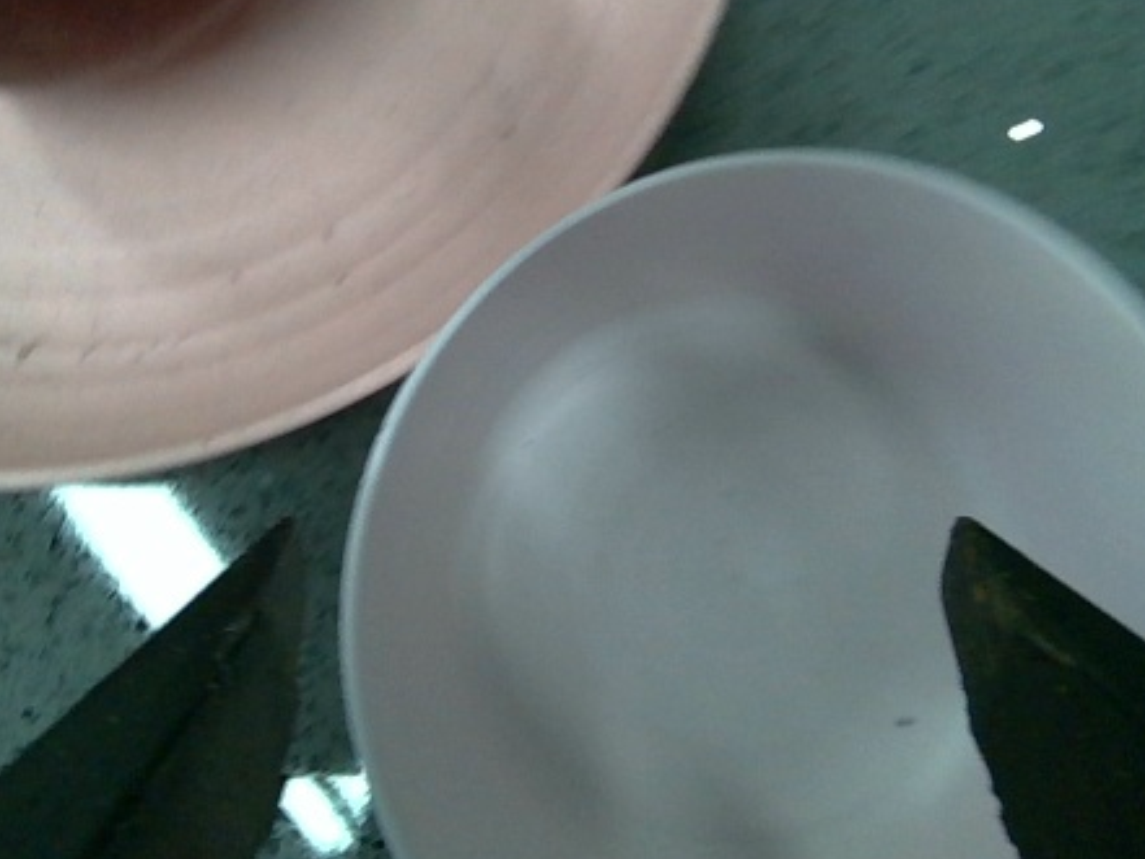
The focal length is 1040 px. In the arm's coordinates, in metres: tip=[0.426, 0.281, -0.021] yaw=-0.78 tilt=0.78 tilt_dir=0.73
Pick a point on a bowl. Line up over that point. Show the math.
Bowl: at (471, 356)
Spot straight below the gripper: (541, 561)
Offset right in the image ≈ -0.013 m
Offset up in the image ≈ 0.024 m
Image right, in the arm's axes = (cos(yaw), sin(yaw)) = (cos(-0.78), sin(-0.78)) = (0.711, -0.703)
Image up, in the arm's axes = (-sin(yaw), cos(yaw)) = (0.703, 0.711)
Move = offset right · image right + offset up · image up = -0.013 · (0.711, -0.703) + 0.024 · (0.703, 0.711) = (0.008, 0.026) m
Target = tip + move = (0.426, 0.281) + (0.008, 0.026) = (0.434, 0.307) m
Distance to move = √(0.008² + 0.026²) = 0.027 m
Lined up before moving (within 0.02 m)? 0.027 ≥ 0.02, so no
